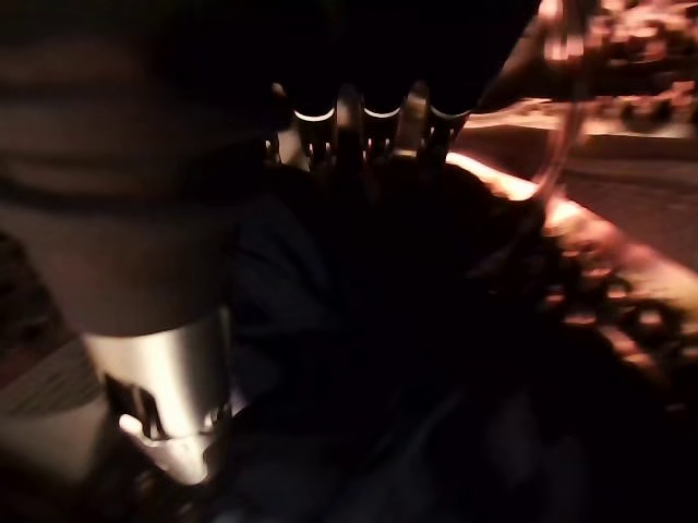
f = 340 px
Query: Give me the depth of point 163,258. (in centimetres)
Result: It's roughly 6.1 centimetres from the lens.
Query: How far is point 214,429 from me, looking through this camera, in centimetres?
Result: The camera is 8.8 centimetres from point 214,429.
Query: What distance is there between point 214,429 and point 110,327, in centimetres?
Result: Roughly 3.8 centimetres.
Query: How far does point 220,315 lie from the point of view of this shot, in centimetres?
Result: Approximately 7.6 centimetres.
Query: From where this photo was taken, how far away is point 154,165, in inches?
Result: Roughly 2.0 inches from the viewpoint.
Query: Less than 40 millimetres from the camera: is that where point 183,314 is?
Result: no
